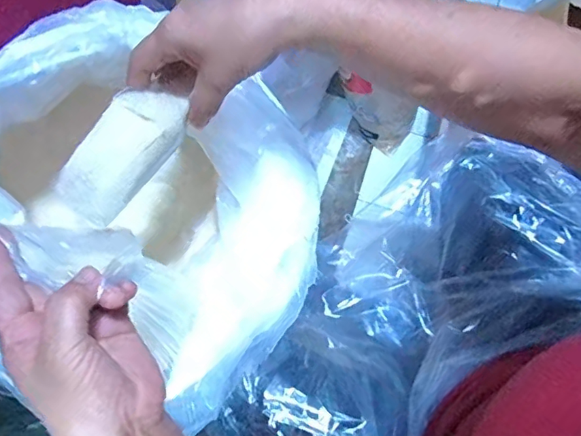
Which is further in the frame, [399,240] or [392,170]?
[392,170]

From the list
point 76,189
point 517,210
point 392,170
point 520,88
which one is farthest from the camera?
point 392,170

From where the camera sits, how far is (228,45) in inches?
12.20

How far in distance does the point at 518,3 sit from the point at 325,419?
125.8 cm

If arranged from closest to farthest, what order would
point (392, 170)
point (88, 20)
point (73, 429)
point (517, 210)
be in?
point (73, 429) < point (88, 20) < point (517, 210) < point (392, 170)

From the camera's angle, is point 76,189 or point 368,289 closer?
point 76,189

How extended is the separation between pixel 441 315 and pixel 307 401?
0.19 m

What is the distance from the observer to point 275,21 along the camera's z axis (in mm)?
300

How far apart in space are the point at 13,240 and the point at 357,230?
15.86 inches

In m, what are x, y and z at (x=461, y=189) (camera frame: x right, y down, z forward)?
(0.201, -0.033, 0.569)

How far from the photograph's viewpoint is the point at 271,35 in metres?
0.30

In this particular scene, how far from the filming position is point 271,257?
1.557 ft

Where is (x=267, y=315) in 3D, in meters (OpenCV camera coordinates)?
(-0.023, 0.094, 0.471)

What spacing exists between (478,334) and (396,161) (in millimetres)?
617

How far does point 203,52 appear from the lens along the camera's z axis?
315mm

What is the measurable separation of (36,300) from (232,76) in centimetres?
18.7

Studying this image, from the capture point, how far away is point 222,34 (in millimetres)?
308

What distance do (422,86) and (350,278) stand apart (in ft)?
1.07

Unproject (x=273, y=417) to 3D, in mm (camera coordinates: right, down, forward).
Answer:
(-16, 191, 464)

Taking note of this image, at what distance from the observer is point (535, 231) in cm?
54.5

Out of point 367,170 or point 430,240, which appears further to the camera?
point 367,170

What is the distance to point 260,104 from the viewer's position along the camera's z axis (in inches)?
18.01

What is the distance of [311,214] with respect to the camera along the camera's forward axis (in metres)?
0.47
